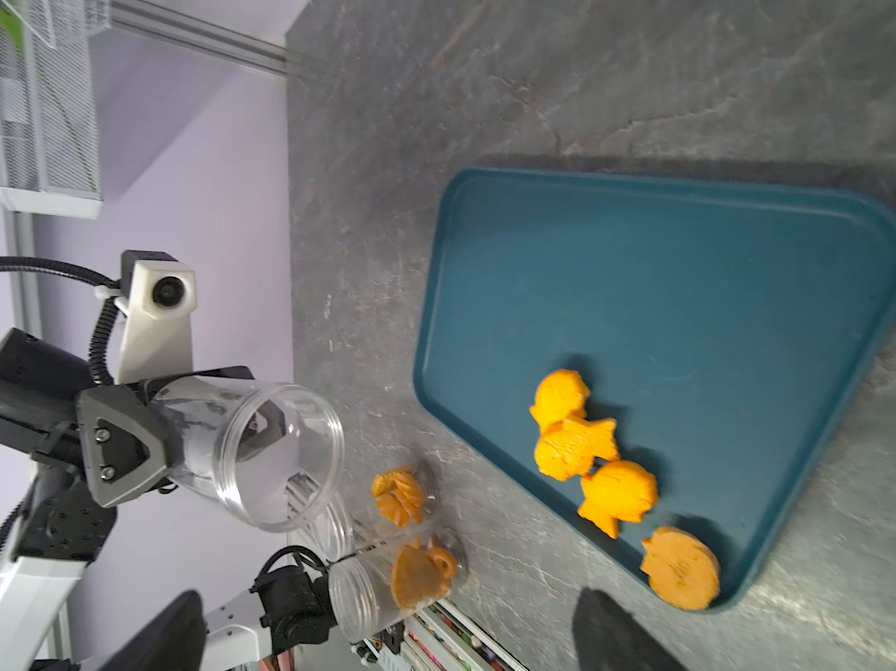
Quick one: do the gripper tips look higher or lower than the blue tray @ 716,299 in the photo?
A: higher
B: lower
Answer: B
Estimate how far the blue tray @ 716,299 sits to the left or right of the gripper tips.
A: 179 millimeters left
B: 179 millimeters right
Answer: B
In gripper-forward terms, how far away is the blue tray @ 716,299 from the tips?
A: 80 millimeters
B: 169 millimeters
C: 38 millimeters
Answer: B
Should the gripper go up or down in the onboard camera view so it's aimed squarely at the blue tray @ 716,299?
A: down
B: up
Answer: B
